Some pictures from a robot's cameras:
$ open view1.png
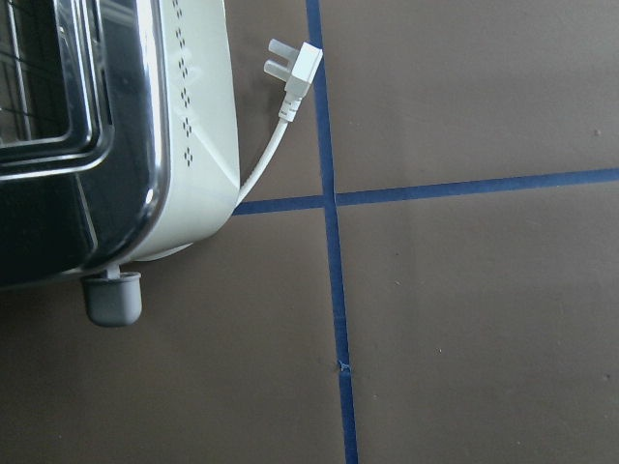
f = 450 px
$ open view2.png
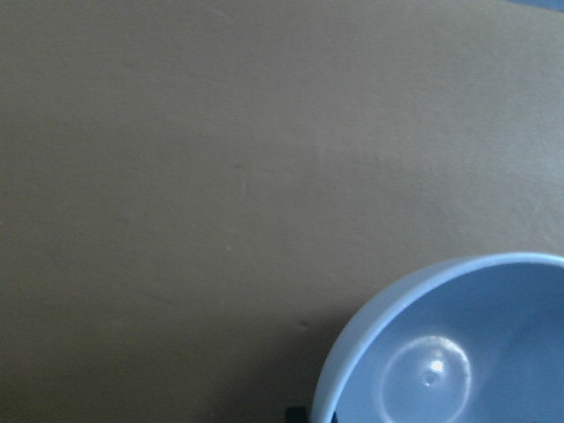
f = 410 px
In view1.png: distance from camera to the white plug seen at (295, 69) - 31 centimetres.
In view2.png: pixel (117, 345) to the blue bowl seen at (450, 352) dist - 14 centimetres.
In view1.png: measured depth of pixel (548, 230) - 35 centimetres.
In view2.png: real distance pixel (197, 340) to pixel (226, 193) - 6 centimetres.
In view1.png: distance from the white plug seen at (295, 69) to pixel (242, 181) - 9 centimetres.
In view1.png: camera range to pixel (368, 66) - 34 centimetres.
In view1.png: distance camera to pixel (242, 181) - 35 centimetres.
